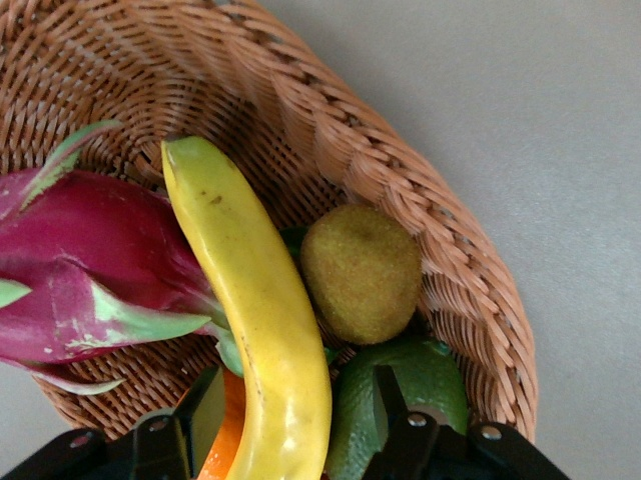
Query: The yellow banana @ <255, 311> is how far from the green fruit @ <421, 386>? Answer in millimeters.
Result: 76 mm
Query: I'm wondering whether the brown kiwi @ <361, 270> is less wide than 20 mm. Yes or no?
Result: no
